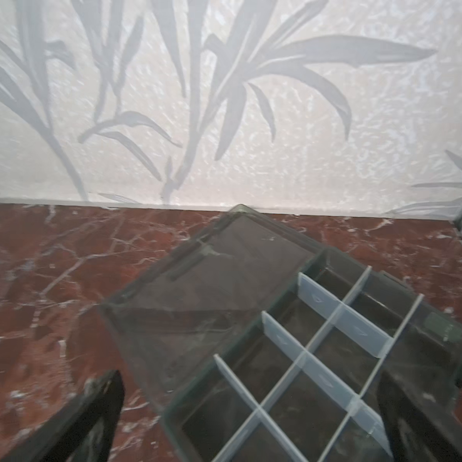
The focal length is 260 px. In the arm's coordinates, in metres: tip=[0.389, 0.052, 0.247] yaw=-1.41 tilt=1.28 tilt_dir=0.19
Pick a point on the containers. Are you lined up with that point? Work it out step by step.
Containers: at (292, 396)
Where the gripper would land if lowered vertically: below the picture
Error right in the picture: about 0.034 m
Error up in the picture: about 0.062 m
Picture right, in the arm's axes = (cos(yaw), sin(yaw)) = (cos(-1.41), sin(-1.41)) = (0.160, -0.987)
Picture up, in the arm's axes = (-sin(yaw), cos(yaw)) = (0.987, 0.160)
Move = error right * picture right + error up * picture up = 0.034 * (0.160, -0.987) + 0.062 * (0.987, 0.160) = (0.067, -0.024) m
New position = tip + move = (0.389, 0.052) + (0.067, -0.024) = (0.456, 0.028) m
Length of the move = sqrt(0.067^2 + (-0.024)^2) = 0.071 m
Lined up (within 0.02 m)? 0.071 >= 0.02, so no
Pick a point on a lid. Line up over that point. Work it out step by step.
Lid: at (206, 287)
Where the gripper would land if lowered vertically: below the picture
Error right in the picture: about -0.077 m
Error up in the picture: about 0.205 m
Picture right, in the arm's axes = (cos(yaw), sin(yaw)) = (cos(-1.41), sin(-1.41)) = (0.160, -0.987)
Picture up, in the arm's axes = (-sin(yaw), cos(yaw)) = (0.987, 0.160)
Move = error right * picture right + error up * picture up = -0.077 * (0.160, -0.987) + 0.205 * (0.987, 0.160) = (0.190, 0.109) m
New position = tip + move = (0.389, 0.052) + (0.190, 0.109) = (0.579, 0.161) m
Length of the move = sqrt(0.190^2 + 0.109^2) = 0.219 m
Lined up before moving (within 0.02 m)? 0.219 >= 0.02, so no
